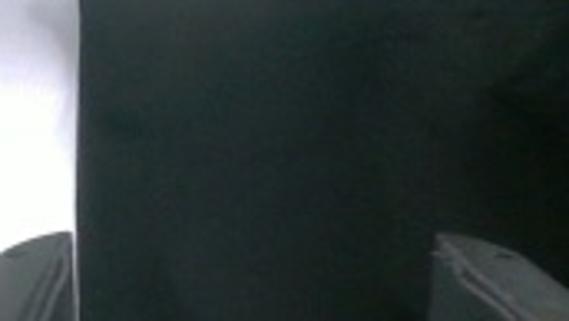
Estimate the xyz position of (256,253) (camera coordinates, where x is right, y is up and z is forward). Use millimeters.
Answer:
(-6, -18, 136)

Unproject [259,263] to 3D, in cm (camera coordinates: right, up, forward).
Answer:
(-0.5, -1.9, 13.5)

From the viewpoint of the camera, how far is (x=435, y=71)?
17.3 cm

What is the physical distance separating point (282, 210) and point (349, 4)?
0.180 ft

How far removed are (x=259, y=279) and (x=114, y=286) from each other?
0.089ft

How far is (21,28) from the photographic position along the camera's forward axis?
0.163 metres

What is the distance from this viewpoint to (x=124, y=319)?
0.393 feet

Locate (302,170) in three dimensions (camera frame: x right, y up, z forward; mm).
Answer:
(3, -2, 152)

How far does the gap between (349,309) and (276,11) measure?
7.1 cm

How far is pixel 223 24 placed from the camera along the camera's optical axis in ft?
0.534

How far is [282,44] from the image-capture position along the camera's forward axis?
0.166 m

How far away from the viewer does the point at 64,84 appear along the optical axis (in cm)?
15.3

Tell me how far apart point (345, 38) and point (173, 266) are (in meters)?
0.071

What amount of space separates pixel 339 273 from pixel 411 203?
0.080 feet

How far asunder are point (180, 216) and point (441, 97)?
0.227 ft

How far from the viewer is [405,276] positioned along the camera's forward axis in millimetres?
139

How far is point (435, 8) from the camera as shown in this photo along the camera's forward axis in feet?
0.578

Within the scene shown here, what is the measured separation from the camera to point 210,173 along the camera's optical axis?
0.146 meters
